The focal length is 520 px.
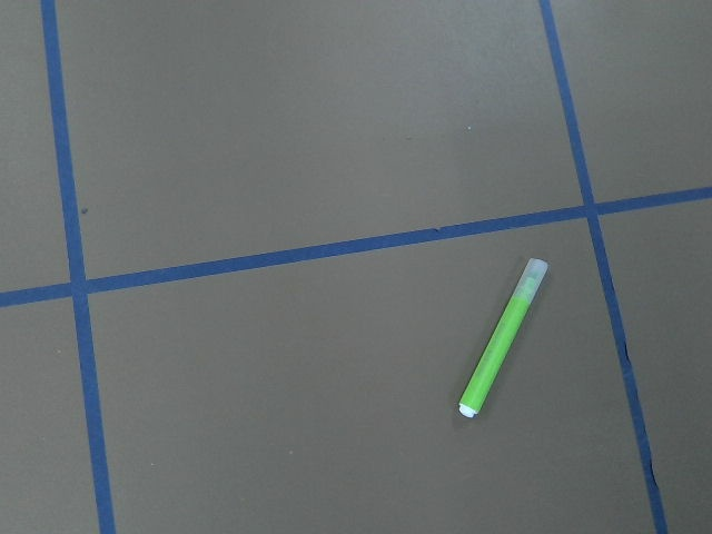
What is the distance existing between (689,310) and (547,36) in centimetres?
26.4

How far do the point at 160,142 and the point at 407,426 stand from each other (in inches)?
11.22

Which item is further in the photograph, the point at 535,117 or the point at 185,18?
the point at 535,117

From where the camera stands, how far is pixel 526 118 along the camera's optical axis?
43.6 centimetres

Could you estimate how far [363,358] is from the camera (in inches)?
15.44

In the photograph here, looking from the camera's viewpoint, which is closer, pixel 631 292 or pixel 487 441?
pixel 487 441

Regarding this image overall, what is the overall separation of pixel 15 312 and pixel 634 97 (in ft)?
1.727

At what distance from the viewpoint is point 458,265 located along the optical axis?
412mm

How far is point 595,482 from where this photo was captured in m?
0.405

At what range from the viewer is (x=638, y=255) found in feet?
1.424

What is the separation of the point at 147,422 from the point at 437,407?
8.37 inches

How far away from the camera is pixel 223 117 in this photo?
1.314 feet

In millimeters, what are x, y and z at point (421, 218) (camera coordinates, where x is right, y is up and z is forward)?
(52, 40, 412)

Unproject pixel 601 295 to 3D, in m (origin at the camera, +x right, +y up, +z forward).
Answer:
(0.202, -0.022, 0.425)

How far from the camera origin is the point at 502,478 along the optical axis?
0.395 m

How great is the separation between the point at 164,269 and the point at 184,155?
8.9 centimetres

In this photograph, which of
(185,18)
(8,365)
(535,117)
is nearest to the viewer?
(8,365)

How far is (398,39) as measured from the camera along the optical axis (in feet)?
1.407

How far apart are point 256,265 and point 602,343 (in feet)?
0.933

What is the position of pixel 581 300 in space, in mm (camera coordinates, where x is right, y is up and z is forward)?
(184, -26, 422)

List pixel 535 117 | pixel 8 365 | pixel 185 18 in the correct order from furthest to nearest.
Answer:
pixel 535 117, pixel 185 18, pixel 8 365

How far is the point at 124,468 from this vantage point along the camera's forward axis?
0.361m

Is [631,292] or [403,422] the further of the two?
[631,292]
